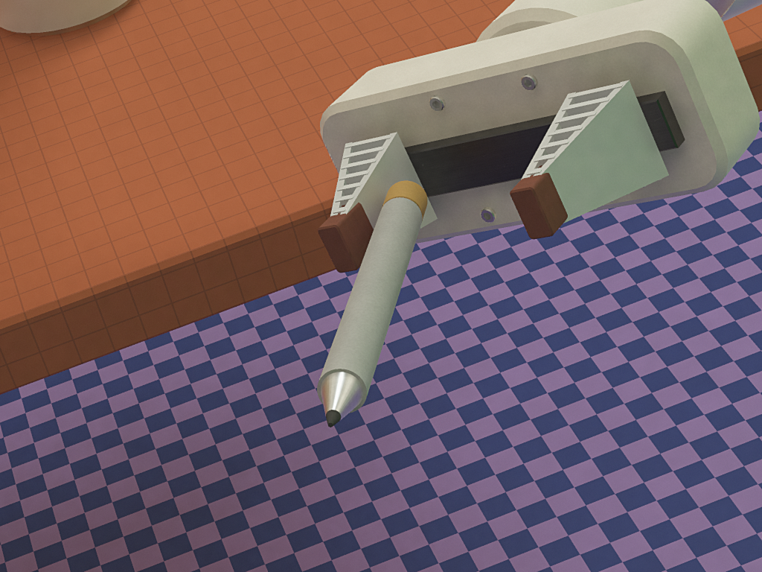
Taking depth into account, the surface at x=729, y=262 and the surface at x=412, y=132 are 1.5 m apart.
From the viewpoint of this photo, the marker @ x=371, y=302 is 0.6 m away.
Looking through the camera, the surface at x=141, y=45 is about 0.9 m away.
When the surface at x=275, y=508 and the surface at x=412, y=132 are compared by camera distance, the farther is the surface at x=275, y=508.
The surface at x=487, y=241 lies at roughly 2.3 m from the camera.
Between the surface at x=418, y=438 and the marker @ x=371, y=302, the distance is 1.5 m.
